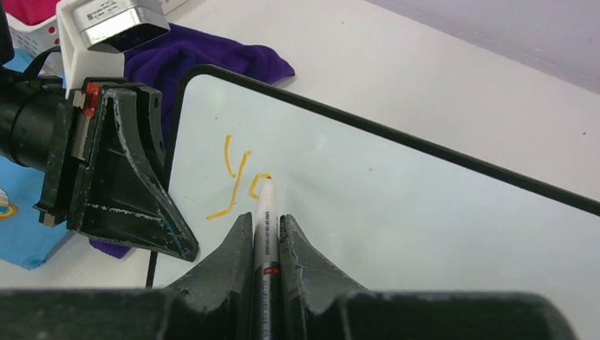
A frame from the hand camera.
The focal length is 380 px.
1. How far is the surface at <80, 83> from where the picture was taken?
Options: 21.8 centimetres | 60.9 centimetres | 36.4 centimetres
21.8 centimetres
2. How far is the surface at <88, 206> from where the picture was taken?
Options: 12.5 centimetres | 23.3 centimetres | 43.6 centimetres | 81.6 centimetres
23.3 centimetres
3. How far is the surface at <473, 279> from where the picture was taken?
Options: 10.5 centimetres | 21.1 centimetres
21.1 centimetres
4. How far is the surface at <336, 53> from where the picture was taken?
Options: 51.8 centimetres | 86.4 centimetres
51.8 centimetres
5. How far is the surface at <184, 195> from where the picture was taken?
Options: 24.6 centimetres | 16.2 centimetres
24.6 centimetres
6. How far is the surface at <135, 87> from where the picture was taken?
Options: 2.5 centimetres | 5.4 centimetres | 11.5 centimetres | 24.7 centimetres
24.7 centimetres
